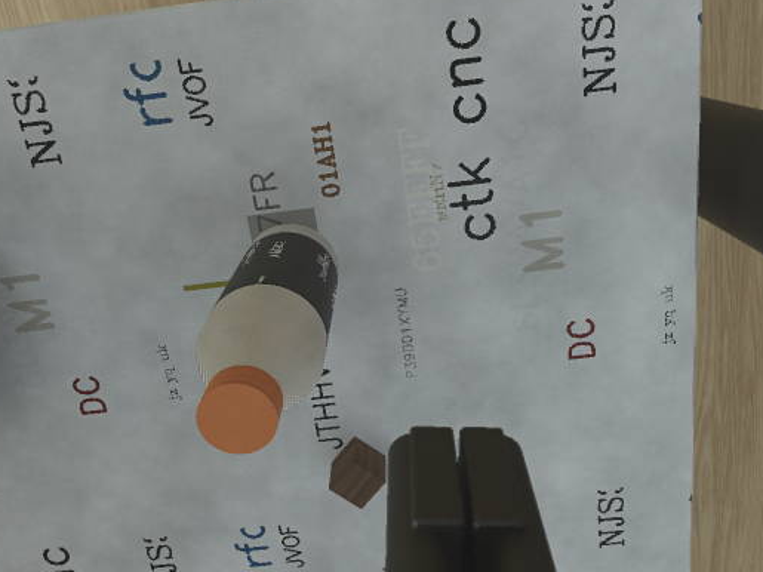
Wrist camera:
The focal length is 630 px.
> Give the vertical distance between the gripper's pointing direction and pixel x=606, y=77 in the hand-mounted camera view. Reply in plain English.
It's 1.8 in up.
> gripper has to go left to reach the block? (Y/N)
Y
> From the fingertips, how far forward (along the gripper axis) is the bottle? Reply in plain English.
Roughly 5.3 in ahead of the tips.
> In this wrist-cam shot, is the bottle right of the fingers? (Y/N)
N
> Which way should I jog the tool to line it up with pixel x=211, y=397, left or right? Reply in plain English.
Looks like left.
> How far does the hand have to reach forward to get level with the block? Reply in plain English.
Still 9.0 in.
